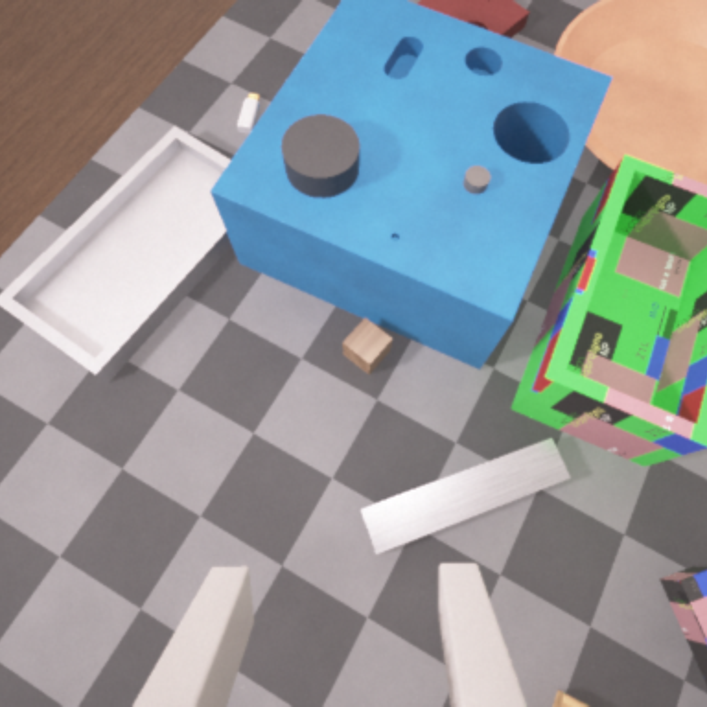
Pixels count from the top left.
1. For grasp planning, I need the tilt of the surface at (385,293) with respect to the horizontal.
90°.
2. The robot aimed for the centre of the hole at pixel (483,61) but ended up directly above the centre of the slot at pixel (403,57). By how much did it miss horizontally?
2 inches.
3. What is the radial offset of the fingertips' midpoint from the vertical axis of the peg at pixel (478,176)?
8 inches.
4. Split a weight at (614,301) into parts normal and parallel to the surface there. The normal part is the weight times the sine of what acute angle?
90°.
